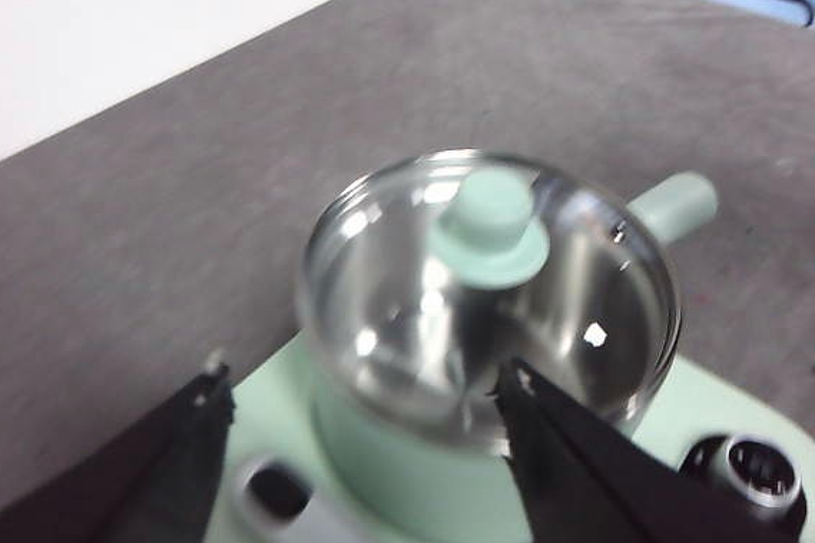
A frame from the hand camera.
The side offset from the fingertips to the lid at (x=489, y=281) works out to 4.6cm to the right.
